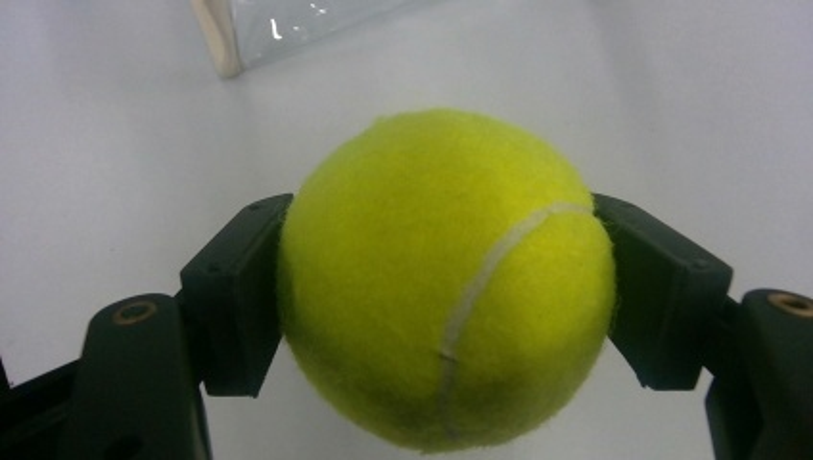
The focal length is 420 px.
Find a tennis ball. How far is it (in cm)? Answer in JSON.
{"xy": [447, 282], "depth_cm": 6.4}
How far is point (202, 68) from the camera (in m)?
0.210
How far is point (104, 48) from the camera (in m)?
0.212
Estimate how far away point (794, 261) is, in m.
0.198
